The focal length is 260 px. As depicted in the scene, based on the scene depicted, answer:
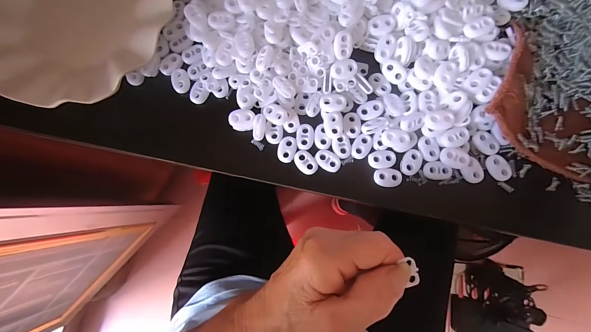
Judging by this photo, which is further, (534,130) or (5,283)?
(5,283)

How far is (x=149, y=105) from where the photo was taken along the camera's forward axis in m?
0.340

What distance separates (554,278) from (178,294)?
1.422 meters

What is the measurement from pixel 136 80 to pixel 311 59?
0.160m

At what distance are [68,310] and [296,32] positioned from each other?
0.995m

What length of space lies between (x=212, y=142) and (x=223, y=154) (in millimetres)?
32

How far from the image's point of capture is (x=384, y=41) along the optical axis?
0.218m

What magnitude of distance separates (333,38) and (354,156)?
0.099m

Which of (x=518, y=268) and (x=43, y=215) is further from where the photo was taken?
(x=43, y=215)

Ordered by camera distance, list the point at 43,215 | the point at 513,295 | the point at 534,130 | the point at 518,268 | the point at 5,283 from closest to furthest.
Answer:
1. the point at 534,130
2. the point at 5,283
3. the point at 513,295
4. the point at 518,268
5. the point at 43,215

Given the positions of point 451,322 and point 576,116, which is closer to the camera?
point 576,116

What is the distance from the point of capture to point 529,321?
1.707ft

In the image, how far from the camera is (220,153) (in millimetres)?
456

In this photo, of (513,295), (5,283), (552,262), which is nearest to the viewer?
(5,283)

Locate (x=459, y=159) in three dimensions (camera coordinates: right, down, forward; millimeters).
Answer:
(131, -5, 207)

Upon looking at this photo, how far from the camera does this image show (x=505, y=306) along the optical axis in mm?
557

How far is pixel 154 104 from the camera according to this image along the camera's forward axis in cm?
34.7

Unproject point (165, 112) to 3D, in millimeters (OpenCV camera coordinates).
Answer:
(-183, -75, 364)

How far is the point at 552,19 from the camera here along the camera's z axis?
22.9cm

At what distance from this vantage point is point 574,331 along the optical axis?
1.023 metres

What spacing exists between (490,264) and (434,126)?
57.1 cm

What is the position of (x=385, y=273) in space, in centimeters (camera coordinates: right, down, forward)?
(5.4, 6.5, 15.6)

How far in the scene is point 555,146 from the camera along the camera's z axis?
215 mm
